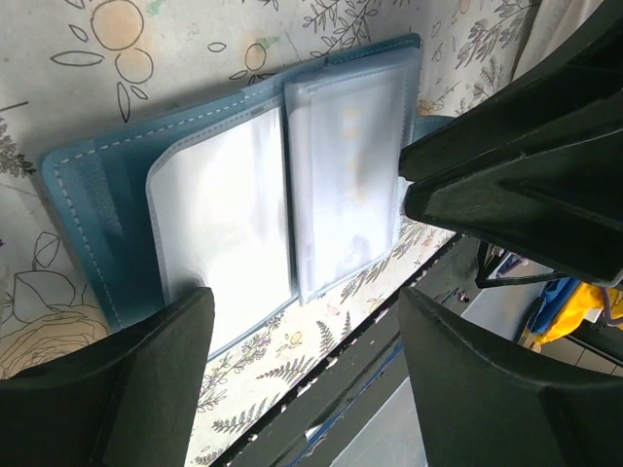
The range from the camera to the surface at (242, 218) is 144 mm.
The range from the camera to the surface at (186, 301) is 124 mm.
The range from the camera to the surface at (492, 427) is 74 mm.
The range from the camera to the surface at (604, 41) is 147 mm.
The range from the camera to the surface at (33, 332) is 116 mm.
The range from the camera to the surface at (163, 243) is 125 mm.
